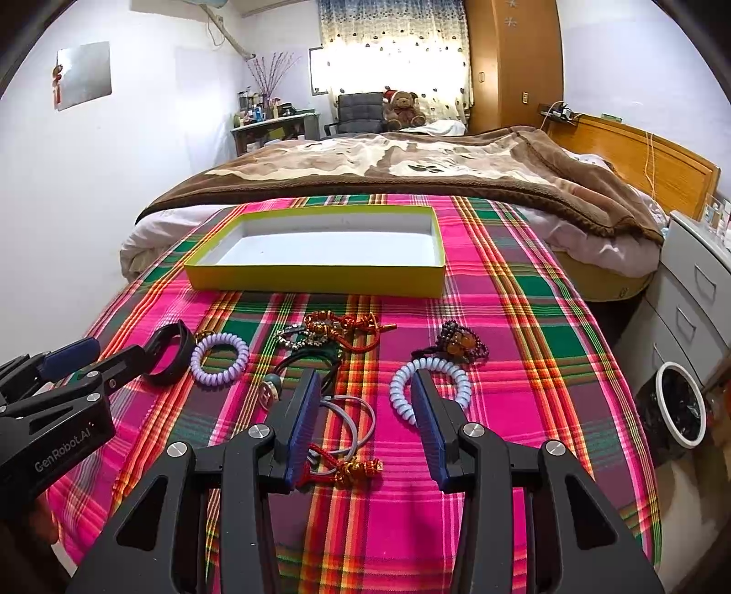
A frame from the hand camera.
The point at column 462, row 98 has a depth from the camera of 1.957m.
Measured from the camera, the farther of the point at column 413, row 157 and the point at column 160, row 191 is the point at column 160, row 191.
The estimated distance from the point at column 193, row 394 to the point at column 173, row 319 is 0.110m.
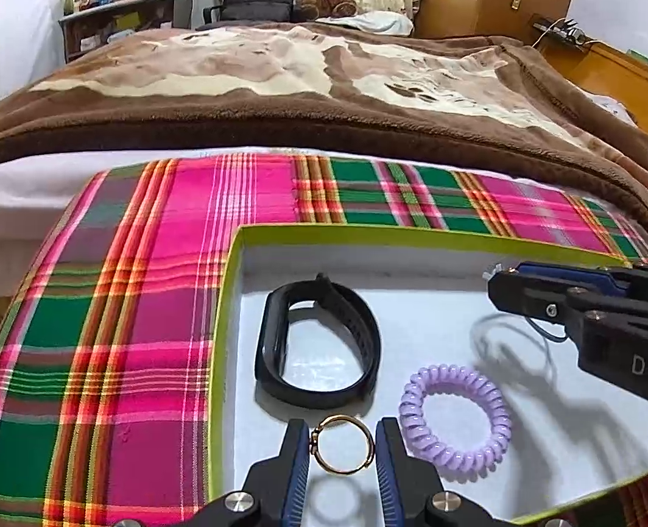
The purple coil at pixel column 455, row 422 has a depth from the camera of 0.149m.
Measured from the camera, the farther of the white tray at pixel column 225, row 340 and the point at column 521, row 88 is the point at column 521, row 88.
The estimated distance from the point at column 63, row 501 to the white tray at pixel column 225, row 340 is 0.101m.
